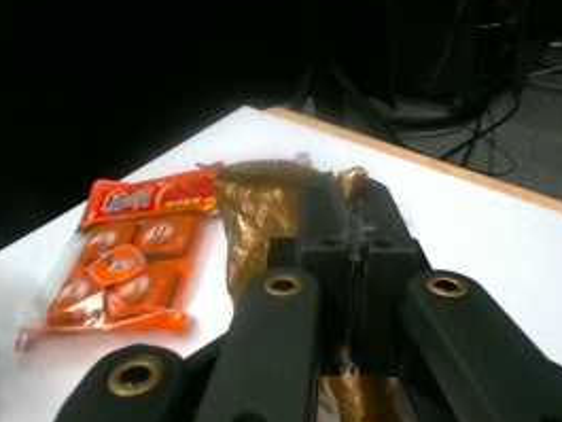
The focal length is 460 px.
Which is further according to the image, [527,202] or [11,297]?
[11,297]

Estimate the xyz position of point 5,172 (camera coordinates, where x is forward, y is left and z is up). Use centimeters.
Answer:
(110.7, 65.9, 9.2)

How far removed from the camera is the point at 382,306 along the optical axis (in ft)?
0.27

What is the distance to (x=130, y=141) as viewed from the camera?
1.33 metres

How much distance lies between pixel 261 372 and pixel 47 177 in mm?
1281

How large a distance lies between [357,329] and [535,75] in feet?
7.02

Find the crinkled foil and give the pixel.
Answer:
[261,211]

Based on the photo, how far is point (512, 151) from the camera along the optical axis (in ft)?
5.01

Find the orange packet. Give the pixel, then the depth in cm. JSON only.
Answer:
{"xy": [124, 257], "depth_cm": 49.2}

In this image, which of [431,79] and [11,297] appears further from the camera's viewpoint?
[431,79]

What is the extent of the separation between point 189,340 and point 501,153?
1.42 m

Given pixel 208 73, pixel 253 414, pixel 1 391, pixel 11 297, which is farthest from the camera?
pixel 208 73

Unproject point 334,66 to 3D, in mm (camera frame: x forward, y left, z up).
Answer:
(1651, -194, 525)

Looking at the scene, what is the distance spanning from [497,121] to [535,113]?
144 mm

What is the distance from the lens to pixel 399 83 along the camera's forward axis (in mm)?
1654

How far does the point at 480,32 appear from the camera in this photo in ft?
5.09

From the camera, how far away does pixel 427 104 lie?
1.77 m

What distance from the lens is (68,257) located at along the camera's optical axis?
0.53 metres

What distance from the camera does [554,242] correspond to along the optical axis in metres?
0.41
